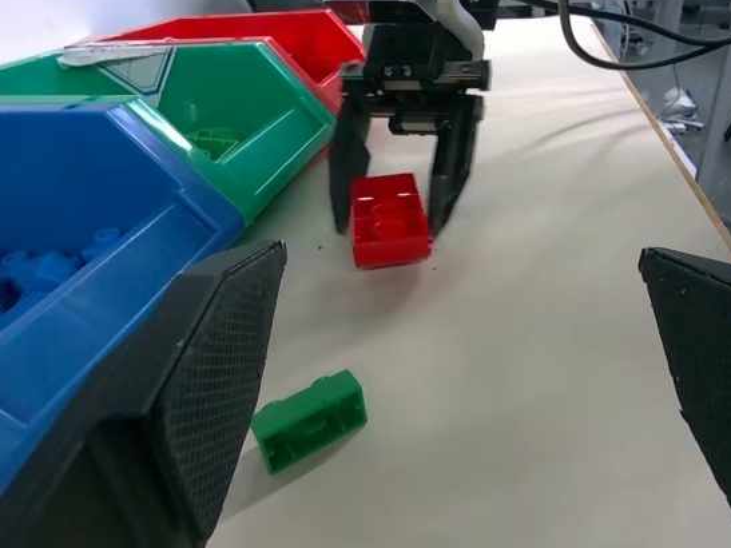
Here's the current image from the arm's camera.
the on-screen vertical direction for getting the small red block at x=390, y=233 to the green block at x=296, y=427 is down
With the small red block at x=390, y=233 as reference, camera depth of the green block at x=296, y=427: closer.
